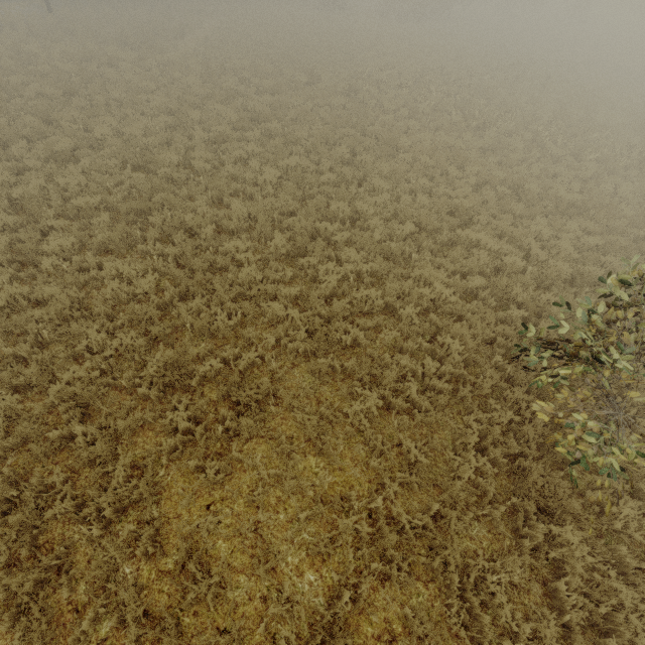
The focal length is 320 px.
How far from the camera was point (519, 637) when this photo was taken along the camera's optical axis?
4.21m

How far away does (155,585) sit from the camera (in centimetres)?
430

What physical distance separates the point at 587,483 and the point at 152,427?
7.55 metres

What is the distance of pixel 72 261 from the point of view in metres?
7.87

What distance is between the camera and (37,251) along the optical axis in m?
7.71

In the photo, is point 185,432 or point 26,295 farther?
point 26,295

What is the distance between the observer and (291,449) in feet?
18.1

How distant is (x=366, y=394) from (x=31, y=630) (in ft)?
17.6

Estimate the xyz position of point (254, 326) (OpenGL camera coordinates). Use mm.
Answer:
(-1432, -74, -6789)

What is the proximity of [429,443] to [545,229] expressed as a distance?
26.9 feet

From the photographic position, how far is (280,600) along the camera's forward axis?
4.22m

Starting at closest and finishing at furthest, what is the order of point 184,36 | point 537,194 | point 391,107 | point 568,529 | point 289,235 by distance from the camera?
point 568,529 < point 289,235 < point 537,194 < point 391,107 < point 184,36

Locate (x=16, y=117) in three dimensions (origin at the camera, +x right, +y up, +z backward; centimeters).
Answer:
(-1111, 745, -1172)

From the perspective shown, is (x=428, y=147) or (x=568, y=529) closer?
(x=568, y=529)

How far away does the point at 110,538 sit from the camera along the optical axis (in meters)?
4.56

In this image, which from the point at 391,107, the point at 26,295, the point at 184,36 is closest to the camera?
the point at 26,295

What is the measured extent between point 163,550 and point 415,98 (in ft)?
71.6

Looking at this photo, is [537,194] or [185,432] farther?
[537,194]

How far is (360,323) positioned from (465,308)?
2.71m

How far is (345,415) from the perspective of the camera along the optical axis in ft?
19.9

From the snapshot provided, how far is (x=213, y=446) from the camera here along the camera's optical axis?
18.0 ft
